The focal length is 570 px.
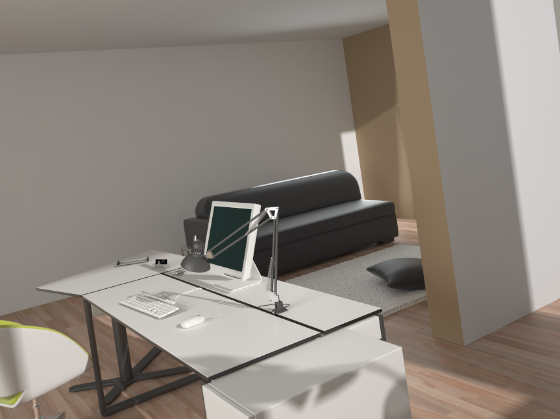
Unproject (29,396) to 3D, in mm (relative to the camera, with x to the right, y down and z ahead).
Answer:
(-1130, 839, 2663)

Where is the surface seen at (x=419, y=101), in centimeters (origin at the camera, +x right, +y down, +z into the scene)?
(86, -67, 348)

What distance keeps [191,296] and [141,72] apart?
424cm

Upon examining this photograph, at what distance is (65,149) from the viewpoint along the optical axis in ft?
19.9

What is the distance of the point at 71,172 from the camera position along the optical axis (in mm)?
6125

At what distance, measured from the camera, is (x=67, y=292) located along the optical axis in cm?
343

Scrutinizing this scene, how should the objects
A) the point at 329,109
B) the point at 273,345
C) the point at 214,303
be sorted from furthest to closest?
1. the point at 329,109
2. the point at 214,303
3. the point at 273,345

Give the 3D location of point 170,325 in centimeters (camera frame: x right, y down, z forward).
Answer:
(-48, 50, 256)

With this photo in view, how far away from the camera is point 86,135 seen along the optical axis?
6187 mm

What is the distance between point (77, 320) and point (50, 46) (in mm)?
2725

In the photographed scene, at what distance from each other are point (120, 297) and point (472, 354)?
205 cm

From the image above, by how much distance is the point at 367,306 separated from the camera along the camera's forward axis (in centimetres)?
245

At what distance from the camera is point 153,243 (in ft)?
21.9

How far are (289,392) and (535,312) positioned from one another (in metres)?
2.75

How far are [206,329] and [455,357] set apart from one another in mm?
1737

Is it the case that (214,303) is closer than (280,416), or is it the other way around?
(280,416)

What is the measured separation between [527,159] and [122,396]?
3.06 meters

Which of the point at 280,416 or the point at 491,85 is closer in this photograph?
the point at 280,416

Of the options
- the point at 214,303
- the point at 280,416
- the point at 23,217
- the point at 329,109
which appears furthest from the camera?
the point at 329,109

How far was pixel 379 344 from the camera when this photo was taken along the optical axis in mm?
2089

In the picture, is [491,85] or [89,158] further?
[89,158]

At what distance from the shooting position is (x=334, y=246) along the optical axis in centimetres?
609

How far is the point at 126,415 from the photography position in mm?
3345
